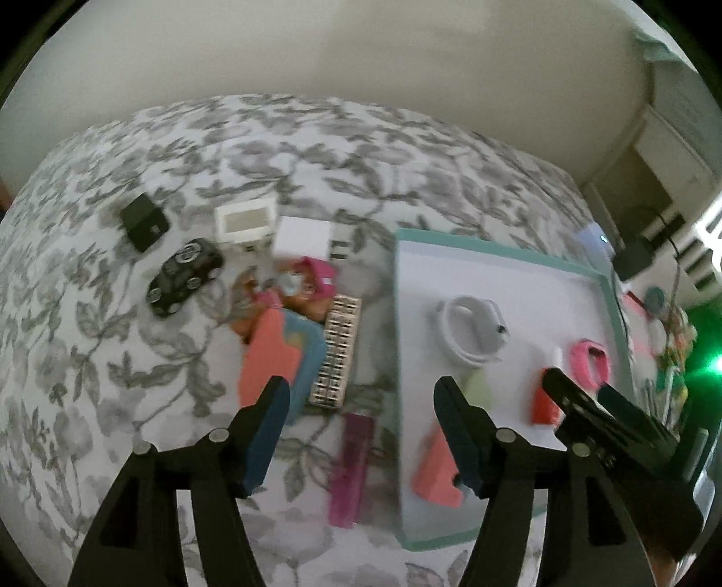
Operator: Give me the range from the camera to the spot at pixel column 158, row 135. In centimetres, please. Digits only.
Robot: 27.4
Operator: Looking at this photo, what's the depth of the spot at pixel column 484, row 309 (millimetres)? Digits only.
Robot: 192
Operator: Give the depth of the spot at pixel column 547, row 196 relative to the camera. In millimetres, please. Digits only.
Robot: 333
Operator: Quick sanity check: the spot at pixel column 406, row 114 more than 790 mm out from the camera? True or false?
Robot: false
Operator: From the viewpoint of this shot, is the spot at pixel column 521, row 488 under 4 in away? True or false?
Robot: true
